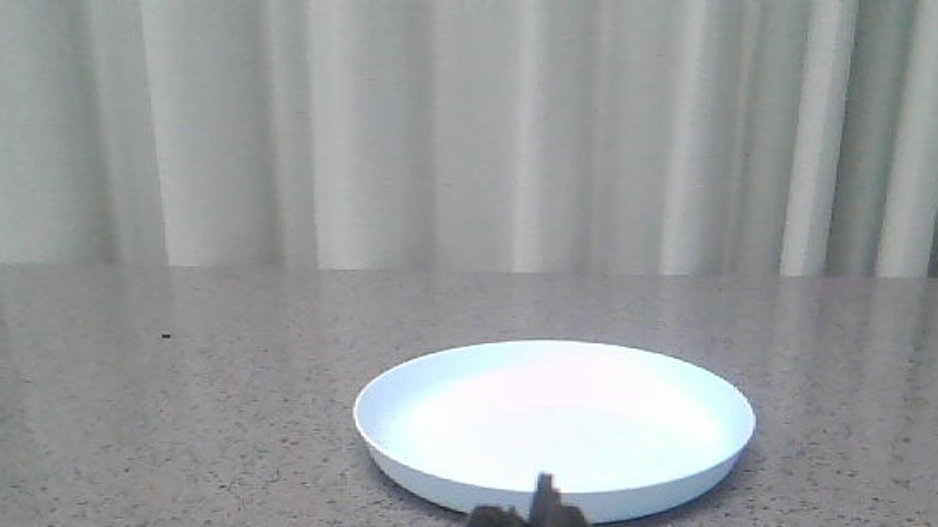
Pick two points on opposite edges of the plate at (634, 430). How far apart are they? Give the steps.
Physical size ≈ 17.4 cm
Edges: (354, 411), (744, 446)
Size in the image = sqrt((744 - 354)^2 + (446 - 411)^2) = 392 px
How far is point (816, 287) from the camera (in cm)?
71.6
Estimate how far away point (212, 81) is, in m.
0.701
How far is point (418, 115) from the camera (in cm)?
71.6
